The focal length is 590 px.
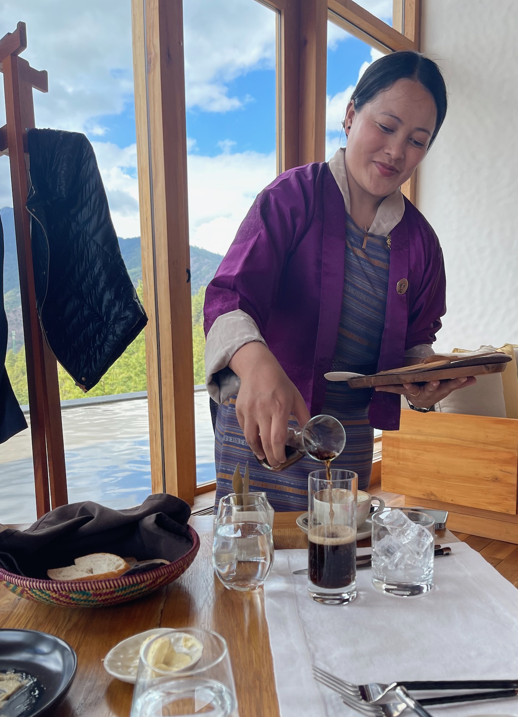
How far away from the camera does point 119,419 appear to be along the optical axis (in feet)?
8.76

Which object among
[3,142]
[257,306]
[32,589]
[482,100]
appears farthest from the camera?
[482,100]

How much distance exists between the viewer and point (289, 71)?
3.32 metres

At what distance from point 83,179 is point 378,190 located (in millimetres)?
889

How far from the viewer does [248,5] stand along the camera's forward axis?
10.0ft

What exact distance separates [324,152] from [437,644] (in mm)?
3086

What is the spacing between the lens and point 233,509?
0.88m

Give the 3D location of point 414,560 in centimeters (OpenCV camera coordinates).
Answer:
(23, 30, 86)

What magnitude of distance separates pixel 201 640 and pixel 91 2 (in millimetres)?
2682

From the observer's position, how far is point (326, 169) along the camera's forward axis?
1.41 meters

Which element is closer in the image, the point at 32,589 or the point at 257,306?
the point at 32,589

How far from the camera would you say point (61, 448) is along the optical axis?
1.72 metres

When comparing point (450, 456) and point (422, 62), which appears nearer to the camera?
point (422, 62)

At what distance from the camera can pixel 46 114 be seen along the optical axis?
7.75 ft

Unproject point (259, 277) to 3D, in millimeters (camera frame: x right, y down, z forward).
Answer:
(1, -170, 1237)

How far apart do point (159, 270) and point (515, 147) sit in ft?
10.2

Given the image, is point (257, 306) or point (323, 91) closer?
point (257, 306)

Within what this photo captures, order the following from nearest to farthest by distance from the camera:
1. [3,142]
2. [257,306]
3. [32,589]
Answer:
1. [32,589]
2. [257,306]
3. [3,142]

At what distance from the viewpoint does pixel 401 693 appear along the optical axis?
59 cm

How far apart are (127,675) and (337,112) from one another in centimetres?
355

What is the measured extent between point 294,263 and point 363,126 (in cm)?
34

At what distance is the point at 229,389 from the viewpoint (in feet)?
3.52

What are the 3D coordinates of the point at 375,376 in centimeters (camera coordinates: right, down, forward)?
(21, 3, 106)
